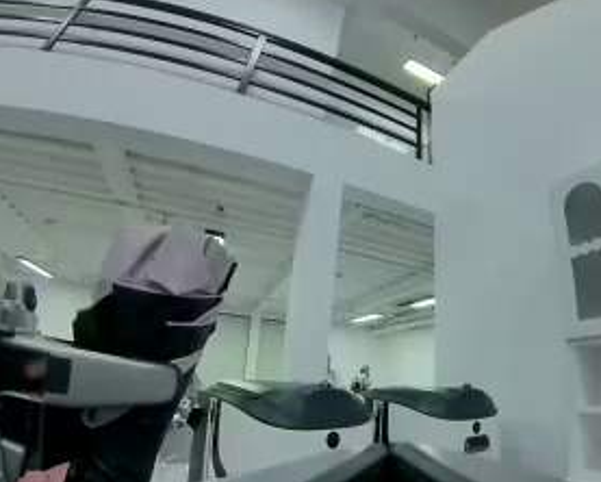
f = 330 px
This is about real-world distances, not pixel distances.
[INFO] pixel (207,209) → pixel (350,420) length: 2.53 m
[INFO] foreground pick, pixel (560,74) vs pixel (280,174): pixel (560,74)
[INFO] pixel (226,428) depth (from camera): 0.93 m
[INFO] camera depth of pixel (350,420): 0.95 m
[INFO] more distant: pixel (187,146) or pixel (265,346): pixel (265,346)
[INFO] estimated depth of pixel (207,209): 3.10 m
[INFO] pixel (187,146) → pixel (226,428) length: 1.62 m
